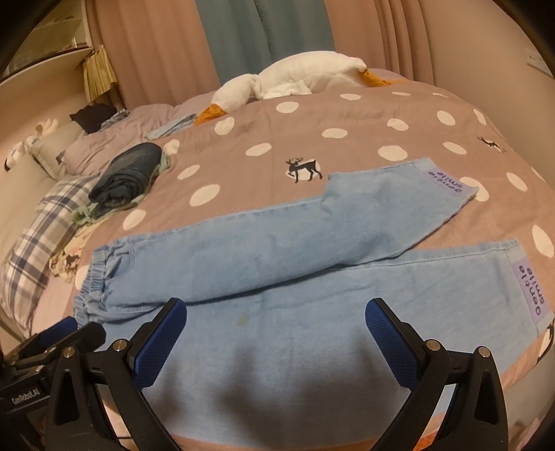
Question: Is the distance from the camera to point (381, 102) smaller than the distance from the camera to point (214, 200)? Reply YES or NO.
Answer: NO

Question: Say which is more distant from the camera: point (399, 391) or point (391, 102).
Answer: point (391, 102)

Question: Point (144, 254) is how far from point (198, 121), in inches? A rough figure will do.
Answer: 24

Question: Need depth of point (144, 254) from the camera. Give it in inches. A rough figure will do.
Answer: 12

